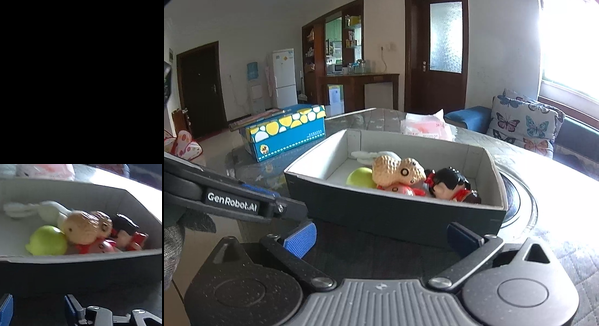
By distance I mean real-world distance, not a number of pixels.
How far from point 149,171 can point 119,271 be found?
1.894 metres

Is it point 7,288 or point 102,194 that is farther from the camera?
point 102,194

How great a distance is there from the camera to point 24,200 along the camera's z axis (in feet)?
1.151

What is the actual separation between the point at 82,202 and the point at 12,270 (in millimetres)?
244

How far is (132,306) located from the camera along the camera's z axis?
0.911ft

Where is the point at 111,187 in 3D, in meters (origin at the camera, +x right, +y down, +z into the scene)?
(0.065, -0.113, 0.403)

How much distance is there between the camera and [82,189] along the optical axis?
38.3cm

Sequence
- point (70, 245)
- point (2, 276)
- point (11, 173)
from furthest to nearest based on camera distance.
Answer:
point (11, 173), point (70, 245), point (2, 276)

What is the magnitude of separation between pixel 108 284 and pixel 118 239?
3.07 inches

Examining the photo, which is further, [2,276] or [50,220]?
[50,220]

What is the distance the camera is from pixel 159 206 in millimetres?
601

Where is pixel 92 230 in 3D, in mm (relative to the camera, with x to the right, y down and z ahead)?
(14, -19, 260)

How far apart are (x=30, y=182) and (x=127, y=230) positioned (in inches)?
6.97

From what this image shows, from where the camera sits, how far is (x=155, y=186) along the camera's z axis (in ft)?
6.062

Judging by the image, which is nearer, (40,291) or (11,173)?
(40,291)

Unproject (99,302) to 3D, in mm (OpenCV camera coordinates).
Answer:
(27, 75, 267)

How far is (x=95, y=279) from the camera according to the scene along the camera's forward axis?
0.248 meters

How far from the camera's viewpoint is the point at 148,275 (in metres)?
0.296

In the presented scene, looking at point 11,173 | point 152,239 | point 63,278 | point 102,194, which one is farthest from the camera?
point 11,173

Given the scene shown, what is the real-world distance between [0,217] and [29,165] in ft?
0.550

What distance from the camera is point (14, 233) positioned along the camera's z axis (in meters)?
0.317

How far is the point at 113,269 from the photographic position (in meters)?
0.245

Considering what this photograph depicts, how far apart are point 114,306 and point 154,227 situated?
0.161 m
